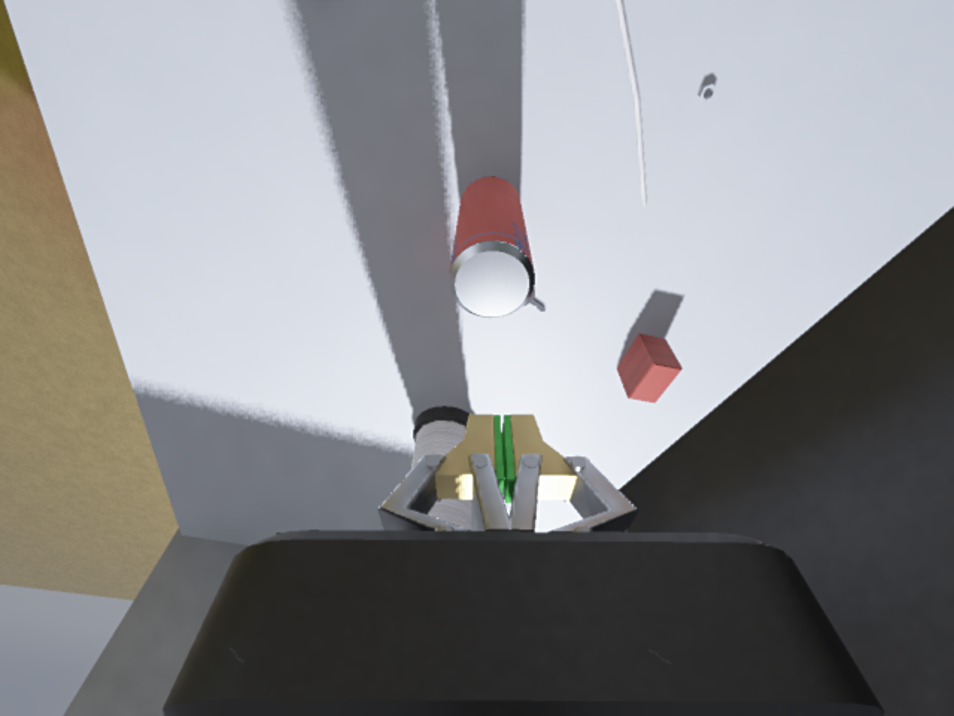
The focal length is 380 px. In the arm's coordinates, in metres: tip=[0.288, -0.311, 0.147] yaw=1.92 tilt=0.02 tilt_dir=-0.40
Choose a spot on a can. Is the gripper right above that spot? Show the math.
Can: at (491, 251)
Spot straight below the gripper: (495, 279)
Offset right in the image: about -0.003 m
Offset up in the image: about 0.018 m
Image right, in the arm's axes = (cos(yaw), sin(yaw)) = (cos(1.92), sin(1.92)) = (-0.342, 0.940)
Image up, in the arm's axes = (-sin(yaw), cos(yaw)) = (-0.940, -0.342)
Move = offset right * image right + offset up * image up = -0.003 * (-0.342, 0.940) + 0.018 * (-0.940, -0.342) = (-0.016, -0.009) m
New position = tip + move = (0.288, -0.311) + (-0.016, -0.009) = (0.272, -0.320) m
Length of the move = sqrt((-0.016)^2 + (-0.009)^2) = 0.018 m
Lined up (within 0.02 m)? 0.018 < 0.02, so yes
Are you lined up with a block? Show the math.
Block: at (647, 369)
Spot straight below the gripper: (495, 279)
Offset right in the image: about 0.164 m
Offset up in the image: about -0.147 m
Image right, in the arm's axes = (cos(yaw), sin(yaw)) = (cos(1.92), sin(1.92)) = (-0.342, 0.940)
Image up, in the arm's axes = (-sin(yaw), cos(yaw)) = (-0.940, -0.342)
Move = offset right * image right + offset up * image up = 0.164 * (-0.342, 0.940) + (-0.147) * (-0.940, -0.342) = (0.082, 0.204) m
New position = tip + move = (0.288, -0.311) + (0.082, 0.204) = (0.370, -0.107) m
Length of the move = sqrt(0.082^2 + 0.204^2) = 0.220 m
Lined up (within 0.02 m)? 0.220 >= 0.02, so no
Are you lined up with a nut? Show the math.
Nut: at (711, 93)
Spot straight below the gripper: (495, 279)
Offset right in the image: about 0.154 m
Offset up in the image: about 0.080 m
Image right, in the arm's axes = (cos(yaw), sin(yaw)) = (cos(1.92), sin(1.92)) = (-0.342, 0.940)
Image up, in the arm's axes = (-sin(yaw), cos(yaw)) = (-0.940, -0.342)
Move = offset right * image right + offset up * image up = 0.154 * (-0.342, 0.940) + 0.080 * (-0.940, -0.342) = (-0.128, 0.117) m
New position = tip + move = (0.288, -0.311) + (-0.128, 0.117) = (0.160, -0.194) m
Length of the move = sqrt((-0.128)^2 + 0.117^2) = 0.173 m
Lined up (within 0.02 m)? 0.173 >= 0.02, so no
